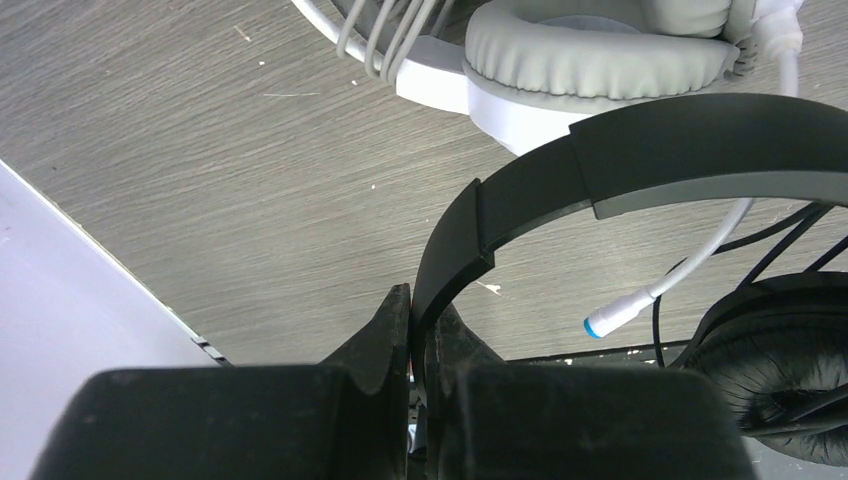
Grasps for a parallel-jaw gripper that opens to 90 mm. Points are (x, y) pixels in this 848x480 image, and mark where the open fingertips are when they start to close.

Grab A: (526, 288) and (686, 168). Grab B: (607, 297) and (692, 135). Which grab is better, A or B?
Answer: B

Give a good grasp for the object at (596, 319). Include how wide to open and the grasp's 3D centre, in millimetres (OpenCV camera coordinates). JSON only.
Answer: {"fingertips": [[621, 220], [671, 250]], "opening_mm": 28, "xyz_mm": [93, -3, 179]}

